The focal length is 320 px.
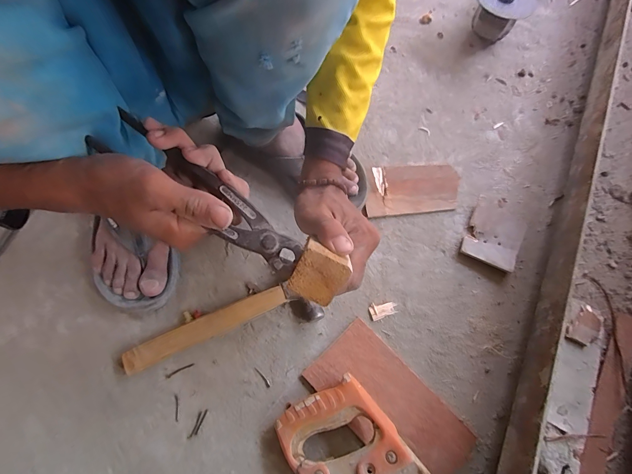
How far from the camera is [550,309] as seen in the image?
38.2 cm

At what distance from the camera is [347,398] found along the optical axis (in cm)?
35.6

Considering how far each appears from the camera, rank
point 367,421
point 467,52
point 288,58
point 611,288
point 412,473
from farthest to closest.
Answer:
point 467,52
point 611,288
point 367,421
point 412,473
point 288,58

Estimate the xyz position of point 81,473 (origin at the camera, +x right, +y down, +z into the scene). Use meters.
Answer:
(-0.264, 0.267, 0.350)

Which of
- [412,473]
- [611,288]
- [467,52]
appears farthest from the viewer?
[467,52]

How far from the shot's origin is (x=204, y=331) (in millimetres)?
408

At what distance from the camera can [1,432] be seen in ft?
1.19

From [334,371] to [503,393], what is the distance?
0.21m

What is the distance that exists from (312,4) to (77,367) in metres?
0.47

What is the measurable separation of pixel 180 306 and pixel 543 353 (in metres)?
0.44

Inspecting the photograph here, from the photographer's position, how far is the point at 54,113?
197 millimetres

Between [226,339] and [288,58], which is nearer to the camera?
[288,58]

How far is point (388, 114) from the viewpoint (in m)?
0.57

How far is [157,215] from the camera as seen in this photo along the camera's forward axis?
24.1cm

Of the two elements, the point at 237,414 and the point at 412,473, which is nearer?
the point at 412,473

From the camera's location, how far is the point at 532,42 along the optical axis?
642 millimetres

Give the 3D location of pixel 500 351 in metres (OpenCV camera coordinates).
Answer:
(0.239, 0.149, 0.415)

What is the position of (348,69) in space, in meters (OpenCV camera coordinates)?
(0.030, -0.156, 0.312)

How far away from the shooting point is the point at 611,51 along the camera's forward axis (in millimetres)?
526

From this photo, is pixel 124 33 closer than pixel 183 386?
Yes

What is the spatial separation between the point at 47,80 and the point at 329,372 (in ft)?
1.22

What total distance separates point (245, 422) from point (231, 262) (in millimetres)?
207

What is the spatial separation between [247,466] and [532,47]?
84.0cm
